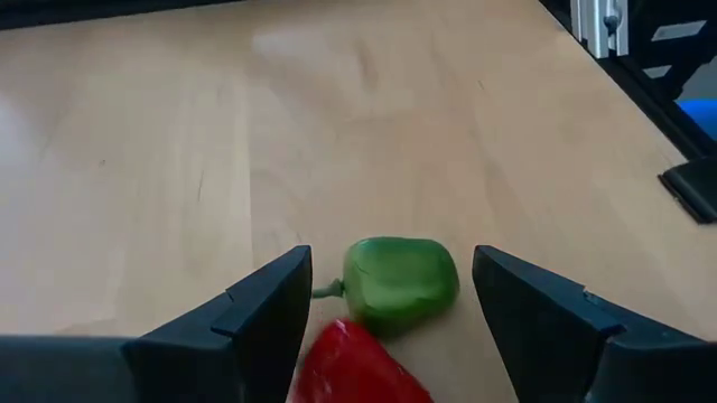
<question>Sweeping upward from the bottom border of the picture, would the red pepper near (x=350, y=374) be reached before the green pepper near (x=397, y=287)?</question>
<answer>yes</answer>
<question>Scanning the photo bottom row first and moving up, which gets encountered earlier, the green pepper near (x=397, y=287) or the red pepper near (x=350, y=374)?</question>
<answer>the red pepper</answer>
